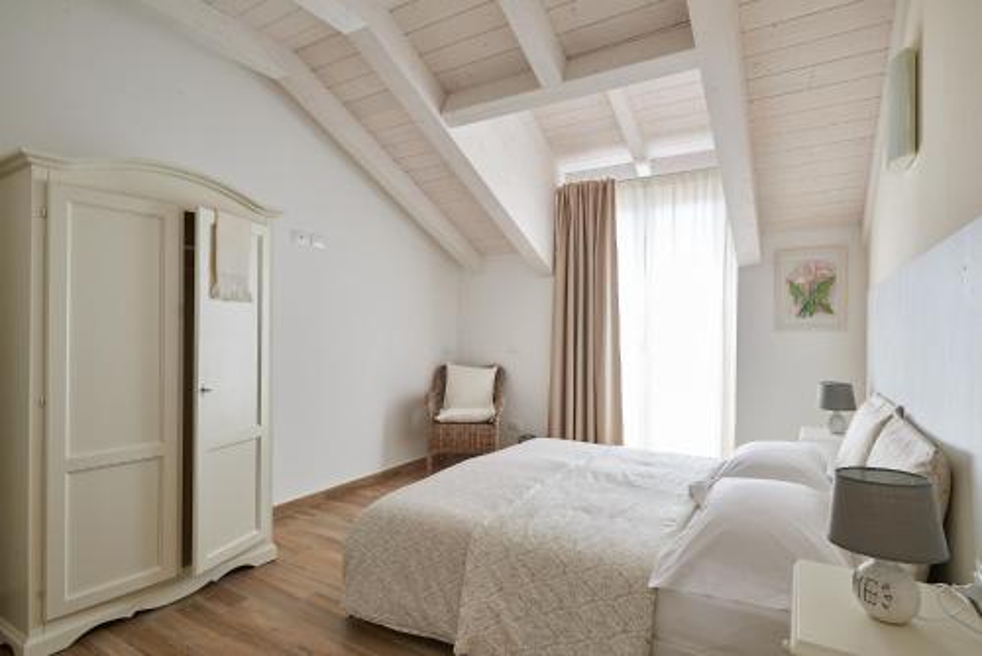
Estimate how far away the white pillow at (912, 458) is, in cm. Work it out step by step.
Endpoints: (875, 439), (950, 495)
True span ≈ 25.5 cm
Span in pixels = √((950 − 875)² + (495 − 439)²) = 94 px
Focal length ≈ 510 px
Depth = focal length × true span / span in pixels = 510 × 25.5 / 94 = 138.4 cm
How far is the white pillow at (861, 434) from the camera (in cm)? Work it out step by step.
Endpoints: (880, 394), (838, 467)
True span ≈ 32.4 cm
Span in pixels = √((880 − 838)² + (467 − 394)²) = 84 px
Depth = focal length × true span / span in pixels = 510 × 32.4 / 84 = 196.7 cm
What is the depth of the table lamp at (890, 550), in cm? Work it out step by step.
Endpoints: (888, 469), (888, 624)
True span ≈ 28.8 cm
Span in pixels = 624 − 469 = 155 px
Depth = focal length × true span / span in pixels = 510 × 28.8 / 155 = 94.8 cm
